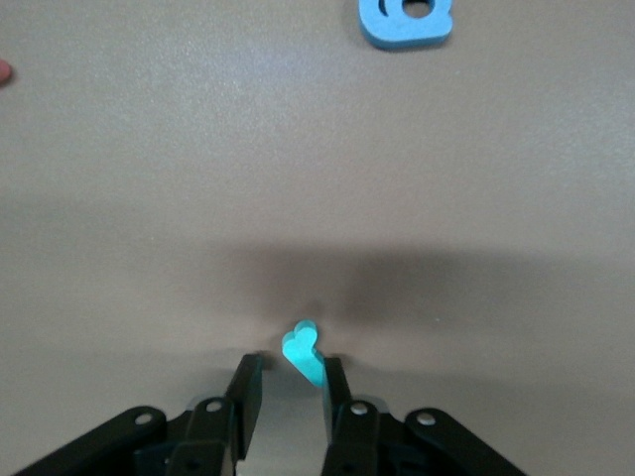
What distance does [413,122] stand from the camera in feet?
0.491

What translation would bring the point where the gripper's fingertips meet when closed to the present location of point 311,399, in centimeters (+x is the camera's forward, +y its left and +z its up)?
(0.2, -0.7, -0.9)

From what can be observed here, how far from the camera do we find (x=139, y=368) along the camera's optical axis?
0.537ft

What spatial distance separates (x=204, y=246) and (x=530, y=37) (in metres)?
0.151

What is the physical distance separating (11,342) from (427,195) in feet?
0.607

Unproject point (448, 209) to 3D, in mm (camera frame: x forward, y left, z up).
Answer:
(154, -52, 12)

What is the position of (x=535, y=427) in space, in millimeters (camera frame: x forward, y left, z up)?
(169, -95, -84)

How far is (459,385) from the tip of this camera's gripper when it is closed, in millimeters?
71

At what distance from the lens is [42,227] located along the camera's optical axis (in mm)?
155

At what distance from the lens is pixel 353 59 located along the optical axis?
14.6 cm

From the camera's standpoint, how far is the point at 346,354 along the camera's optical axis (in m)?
0.163

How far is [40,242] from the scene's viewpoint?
0.156 metres

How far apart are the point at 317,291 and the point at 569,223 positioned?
0.350ft

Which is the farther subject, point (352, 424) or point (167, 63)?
point (167, 63)

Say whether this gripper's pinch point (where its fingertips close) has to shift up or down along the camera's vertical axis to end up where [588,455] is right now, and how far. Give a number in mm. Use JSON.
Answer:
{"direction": "down", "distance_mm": 37}

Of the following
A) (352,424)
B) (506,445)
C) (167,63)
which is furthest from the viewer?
(506,445)

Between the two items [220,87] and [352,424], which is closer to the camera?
[352,424]

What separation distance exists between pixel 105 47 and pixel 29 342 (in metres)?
0.126

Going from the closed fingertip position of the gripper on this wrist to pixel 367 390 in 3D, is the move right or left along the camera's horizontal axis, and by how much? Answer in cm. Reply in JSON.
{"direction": "right", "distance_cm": 3.1}

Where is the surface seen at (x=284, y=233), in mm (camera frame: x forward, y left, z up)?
(156, 14, 2)

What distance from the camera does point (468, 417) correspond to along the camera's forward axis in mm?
168

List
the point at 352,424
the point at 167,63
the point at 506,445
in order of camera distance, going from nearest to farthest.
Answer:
the point at 352,424 < the point at 167,63 < the point at 506,445

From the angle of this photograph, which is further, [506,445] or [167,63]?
[506,445]

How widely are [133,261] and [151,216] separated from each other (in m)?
0.020

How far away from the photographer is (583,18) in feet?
0.474

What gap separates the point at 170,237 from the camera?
156mm

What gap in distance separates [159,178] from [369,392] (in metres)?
0.125
